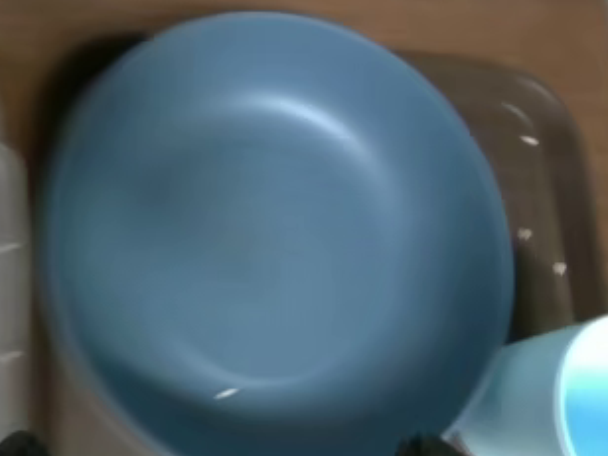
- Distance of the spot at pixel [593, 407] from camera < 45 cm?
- yes
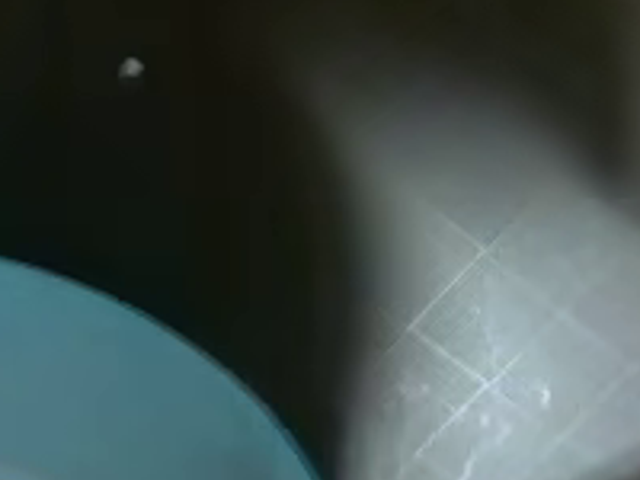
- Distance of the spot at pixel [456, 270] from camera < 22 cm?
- yes
